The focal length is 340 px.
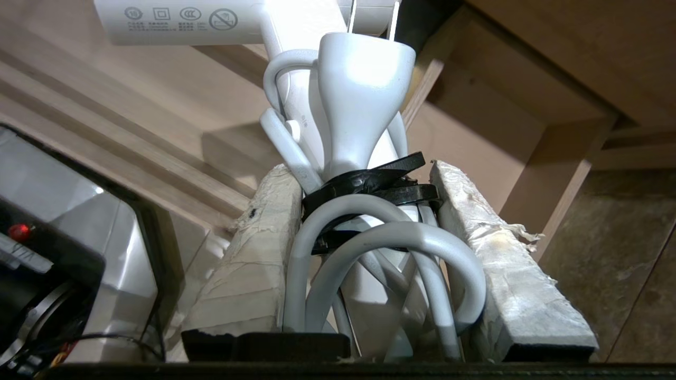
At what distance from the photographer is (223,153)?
1.711 feet

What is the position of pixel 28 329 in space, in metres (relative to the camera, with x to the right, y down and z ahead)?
(-0.485, 0.218, 0.527)

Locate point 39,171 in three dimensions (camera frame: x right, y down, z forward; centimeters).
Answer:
(-44.0, -2.7, 49.5)

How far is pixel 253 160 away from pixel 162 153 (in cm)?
13.8

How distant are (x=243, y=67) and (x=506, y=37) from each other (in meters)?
0.370

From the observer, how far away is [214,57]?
0.513 m

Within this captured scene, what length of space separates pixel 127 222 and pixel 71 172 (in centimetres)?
10.8

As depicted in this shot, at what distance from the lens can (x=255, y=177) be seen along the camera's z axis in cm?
53.0

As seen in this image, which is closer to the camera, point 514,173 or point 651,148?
point 651,148

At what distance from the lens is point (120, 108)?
50.2 centimetres

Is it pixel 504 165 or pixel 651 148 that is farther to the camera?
pixel 504 165

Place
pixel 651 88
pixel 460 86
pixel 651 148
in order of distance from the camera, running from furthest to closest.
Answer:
pixel 460 86 > pixel 651 148 > pixel 651 88

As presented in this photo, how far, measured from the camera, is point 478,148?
57.5 cm

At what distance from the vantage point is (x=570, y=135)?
521mm

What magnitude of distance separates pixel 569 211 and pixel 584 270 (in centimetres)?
12.6

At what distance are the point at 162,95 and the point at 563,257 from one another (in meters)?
0.684

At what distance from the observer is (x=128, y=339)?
52.1 cm

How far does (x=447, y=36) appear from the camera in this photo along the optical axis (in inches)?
17.46

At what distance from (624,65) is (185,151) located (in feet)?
1.838

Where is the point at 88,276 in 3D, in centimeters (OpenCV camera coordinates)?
(-37.9, 13.2, 51.0)

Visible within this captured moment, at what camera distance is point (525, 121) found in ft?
1.915

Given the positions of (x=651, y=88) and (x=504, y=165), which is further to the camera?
(x=504, y=165)

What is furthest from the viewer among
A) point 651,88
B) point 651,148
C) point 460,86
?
point 460,86
